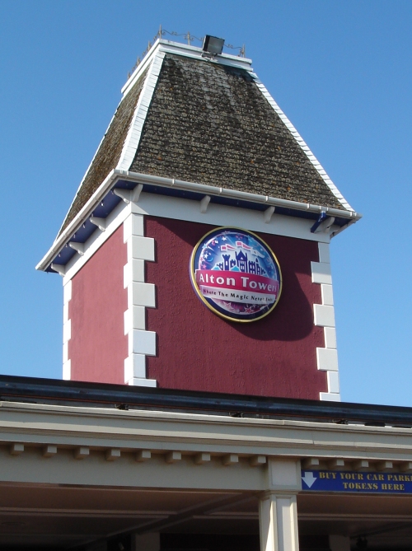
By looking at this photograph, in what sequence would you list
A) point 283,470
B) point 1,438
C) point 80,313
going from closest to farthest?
point 1,438, point 283,470, point 80,313

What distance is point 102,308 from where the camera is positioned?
13695mm

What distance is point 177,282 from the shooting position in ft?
42.3

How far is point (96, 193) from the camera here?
13.4 m

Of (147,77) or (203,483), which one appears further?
(147,77)

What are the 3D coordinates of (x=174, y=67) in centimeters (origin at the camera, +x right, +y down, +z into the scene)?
(-58, -383, 1535)

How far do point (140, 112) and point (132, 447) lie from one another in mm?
7230

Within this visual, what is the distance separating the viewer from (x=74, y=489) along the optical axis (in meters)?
9.25

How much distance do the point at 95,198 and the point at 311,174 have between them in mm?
4080

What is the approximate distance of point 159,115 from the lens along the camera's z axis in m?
14.3

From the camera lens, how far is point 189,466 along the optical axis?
9016mm

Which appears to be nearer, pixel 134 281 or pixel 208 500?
pixel 208 500

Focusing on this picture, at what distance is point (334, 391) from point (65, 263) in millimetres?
5656

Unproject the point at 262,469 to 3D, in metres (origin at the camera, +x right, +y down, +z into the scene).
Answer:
(0.63, 2.18, 9.38)

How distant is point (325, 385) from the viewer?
13.4 meters

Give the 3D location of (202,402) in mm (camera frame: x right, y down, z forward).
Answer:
(-42, 1434, 9445)

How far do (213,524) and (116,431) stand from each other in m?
4.52

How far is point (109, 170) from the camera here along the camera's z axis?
1404 cm

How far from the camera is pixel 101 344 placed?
13547mm

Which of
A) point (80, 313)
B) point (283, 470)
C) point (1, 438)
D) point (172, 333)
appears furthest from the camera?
point (80, 313)

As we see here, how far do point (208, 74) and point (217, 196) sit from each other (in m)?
3.30

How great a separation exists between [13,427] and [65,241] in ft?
24.2

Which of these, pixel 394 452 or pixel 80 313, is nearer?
pixel 394 452
